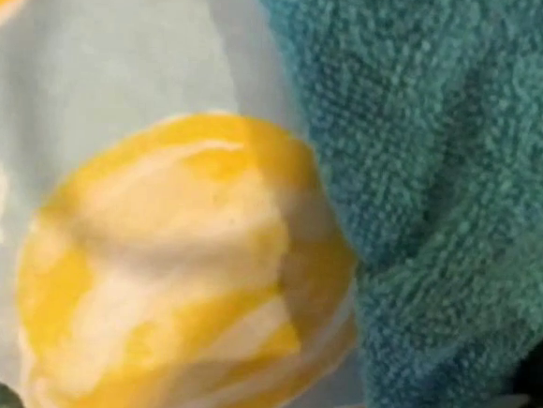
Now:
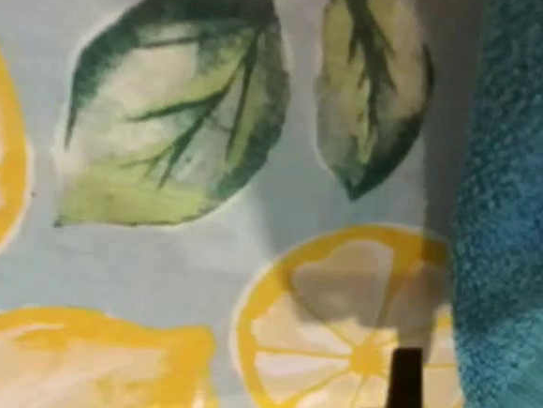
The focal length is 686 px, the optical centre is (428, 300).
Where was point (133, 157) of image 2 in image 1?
out of view
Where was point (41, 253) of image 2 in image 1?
out of view
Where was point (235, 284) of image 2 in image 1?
out of view
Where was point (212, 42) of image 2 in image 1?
out of view
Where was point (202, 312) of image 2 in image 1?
out of view
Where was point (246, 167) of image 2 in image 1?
out of view
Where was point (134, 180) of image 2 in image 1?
out of view
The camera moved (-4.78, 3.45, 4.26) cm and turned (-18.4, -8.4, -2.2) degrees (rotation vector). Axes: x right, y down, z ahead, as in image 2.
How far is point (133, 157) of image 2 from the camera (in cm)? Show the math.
Match in image 1: out of view, so can't triangulate
Depth ≈ 13.3 cm
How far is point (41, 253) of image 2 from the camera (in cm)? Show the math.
Match in image 1: out of view, so can't triangulate
Depth ≈ 14.4 cm
